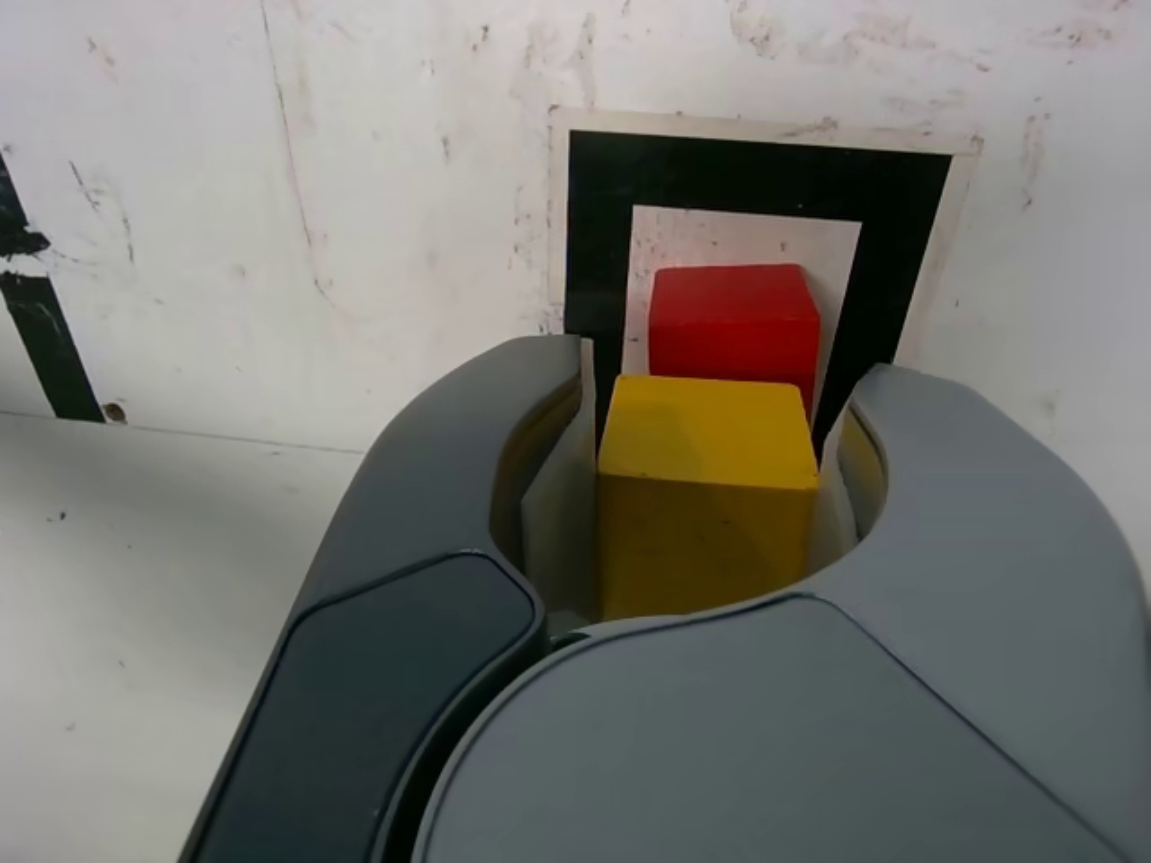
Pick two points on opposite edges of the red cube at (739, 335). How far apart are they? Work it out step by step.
Physical span ≈ 3.8 cm
Edges: (647, 331), (820, 340)
Span in the image = √((820 - 647)² + (340 - 331)²) = 173 px
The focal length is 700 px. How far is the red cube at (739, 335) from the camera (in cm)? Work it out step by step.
Distance from the camera = focal length · physical span / span in the image = 700 · 3.8 / 173 = 15.4 cm
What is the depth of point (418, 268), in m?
0.207
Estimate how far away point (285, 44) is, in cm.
18.0
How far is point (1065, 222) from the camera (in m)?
0.176
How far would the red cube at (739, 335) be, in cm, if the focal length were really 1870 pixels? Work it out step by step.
Distance from the camera = focal length · physical span / span in the image = 1870 · 3.8 / 173 = 41.1 cm
